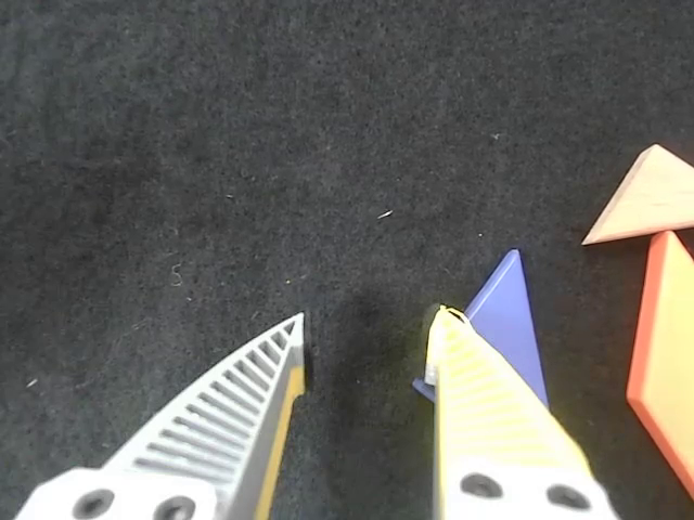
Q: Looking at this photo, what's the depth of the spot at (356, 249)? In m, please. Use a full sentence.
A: The camera is separated from the spot at (356, 249) by 0.147 metres.
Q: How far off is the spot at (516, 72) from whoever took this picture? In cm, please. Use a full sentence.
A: The estimated depth of the spot at (516, 72) from the camera is 15.4 centimetres.
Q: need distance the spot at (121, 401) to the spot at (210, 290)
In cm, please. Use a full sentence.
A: The vector from the spot at (121, 401) to the spot at (210, 290) has a length of 4.0 centimetres.
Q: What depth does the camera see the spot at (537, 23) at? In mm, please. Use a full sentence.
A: The camera is separated from the spot at (537, 23) by 156 millimetres.
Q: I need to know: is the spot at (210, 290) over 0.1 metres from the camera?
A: yes
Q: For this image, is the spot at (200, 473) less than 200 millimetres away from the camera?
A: yes
